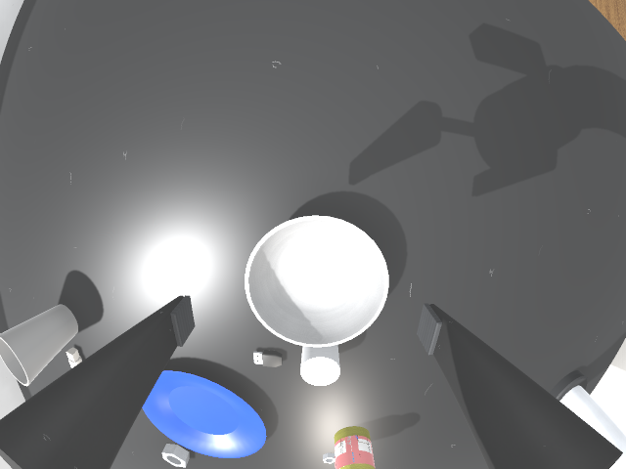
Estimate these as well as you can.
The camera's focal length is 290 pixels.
1. What's the camera depth reading for the bottle at x=353, y=448? [inches] Answer in a sentence.
The distance between the lens and the bottle at x=353, y=448 is 10.0 inches.
2. Distance between the nut at x=329, y=458 and the bottle at x=353, y=448 please
[inches] Answer in a sentence.
The real-world distance between the nut at x=329, y=458 and the bottle at x=353, y=448 is approximately 3.0 inches.
3. How far is the plug at x=268, y=358 from the spot at x=378, y=197? [inches] Answer in a sentence.
The Euclidean distance from the plug at x=268, y=358 to the spot at x=378, y=197 measures 7.0 inches.
4. the plate at x=203, y=416 further from lens than the cylinder at x=320, y=364
yes
5. I want to know how far the plug at x=268, y=358 is from the camera. [inches] Answer in a sentence.
The distance from the camera to the plug at x=268, y=358 is 10.0 inches.
6. The spot at x=52, y=277 is how far from the camera? [inches] Answer in a sentence.
In this image, the depth of the spot at x=52, y=277 is roughly 10.1 inches.
7. Now find how far the cylinder at x=320, y=364 is from the cup at x=36, y=342. [inches] Answer in a sentence.
Between the cup at x=36, y=342 and the cylinder at x=320, y=364, the distance is 12.3 inches.
